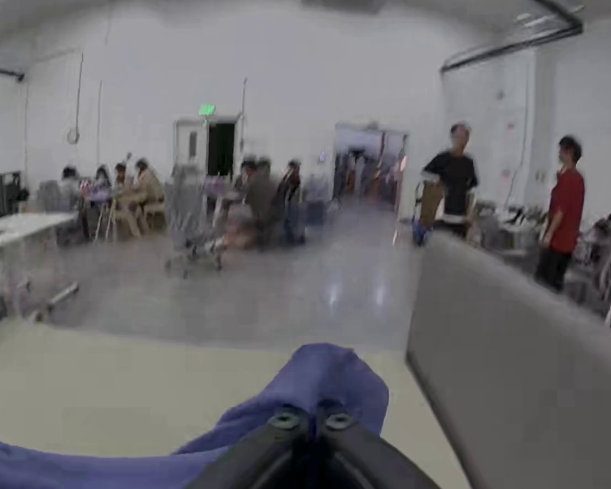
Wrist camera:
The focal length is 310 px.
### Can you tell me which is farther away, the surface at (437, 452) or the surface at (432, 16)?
The surface at (432, 16).

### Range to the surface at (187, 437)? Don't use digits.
Seventy-two centimetres.

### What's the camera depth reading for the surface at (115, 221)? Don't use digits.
Four hundred twenty-one centimetres.

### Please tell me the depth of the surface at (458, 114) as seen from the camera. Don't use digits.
Six hundred fifty-six centimetres.

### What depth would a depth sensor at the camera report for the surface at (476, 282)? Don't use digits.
Seventy-four centimetres.

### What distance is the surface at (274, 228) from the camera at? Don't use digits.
Four hundred forty-four centimetres.

